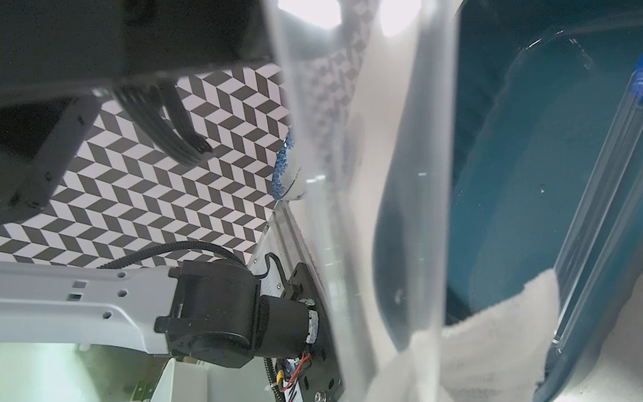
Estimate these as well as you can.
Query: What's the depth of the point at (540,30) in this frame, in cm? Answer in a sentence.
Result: The camera is separated from the point at (540,30) by 21.7 centimetres.
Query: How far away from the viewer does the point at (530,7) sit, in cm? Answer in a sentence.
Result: The point at (530,7) lies at roughly 20.7 centimetres from the camera.
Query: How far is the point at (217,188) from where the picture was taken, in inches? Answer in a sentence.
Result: The point at (217,188) is at a depth of 23.5 inches.
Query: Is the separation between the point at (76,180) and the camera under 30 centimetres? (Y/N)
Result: N.
